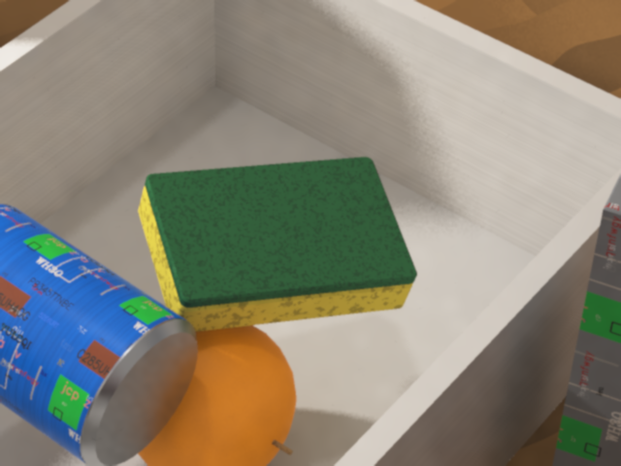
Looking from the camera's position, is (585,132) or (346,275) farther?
(585,132)

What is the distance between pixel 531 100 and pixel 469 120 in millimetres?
47

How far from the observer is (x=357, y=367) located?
2.977ft

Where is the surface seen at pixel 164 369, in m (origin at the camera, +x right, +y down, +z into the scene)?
(-0.062, 0.058, 0.760)

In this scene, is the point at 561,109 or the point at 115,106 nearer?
the point at 561,109

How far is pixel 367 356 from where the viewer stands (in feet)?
2.995

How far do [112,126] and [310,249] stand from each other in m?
0.210

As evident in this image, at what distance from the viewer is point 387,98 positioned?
3.183ft

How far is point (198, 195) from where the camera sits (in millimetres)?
827

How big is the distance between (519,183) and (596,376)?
0.203 metres

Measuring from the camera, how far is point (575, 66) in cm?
108.9

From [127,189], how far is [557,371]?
271 mm

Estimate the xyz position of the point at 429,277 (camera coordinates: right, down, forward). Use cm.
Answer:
(6.3, 2.3, 95.4)

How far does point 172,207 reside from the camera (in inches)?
32.24

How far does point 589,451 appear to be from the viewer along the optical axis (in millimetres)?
793

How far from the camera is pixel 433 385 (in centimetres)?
74.7

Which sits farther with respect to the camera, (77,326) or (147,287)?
(147,287)
